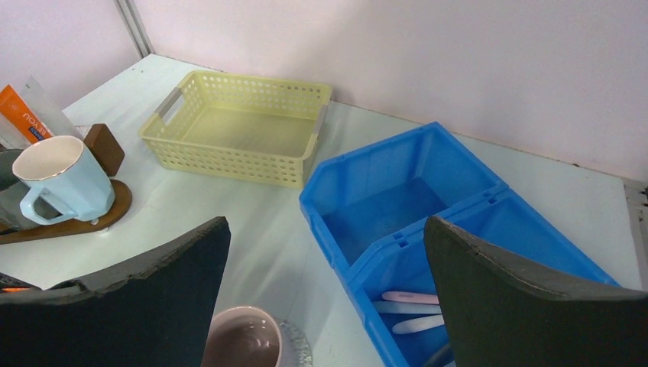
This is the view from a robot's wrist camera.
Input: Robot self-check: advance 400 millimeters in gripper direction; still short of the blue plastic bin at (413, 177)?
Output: no
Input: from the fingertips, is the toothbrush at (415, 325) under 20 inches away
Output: yes
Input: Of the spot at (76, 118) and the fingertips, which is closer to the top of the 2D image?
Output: The spot at (76, 118) is closer to the top edge than the fingertips.
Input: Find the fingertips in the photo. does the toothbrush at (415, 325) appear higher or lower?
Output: In the photo, the toothbrush at (415, 325) appears lower than the fingertips.
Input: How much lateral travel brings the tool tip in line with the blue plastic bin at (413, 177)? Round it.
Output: The lateral move that lines the hand up with the blue plastic bin at (413, 177) is 15 centimeters right.
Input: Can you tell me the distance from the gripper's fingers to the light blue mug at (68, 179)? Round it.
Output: The light blue mug at (68, 179) sits 43 centimeters from the gripper's fingertips.
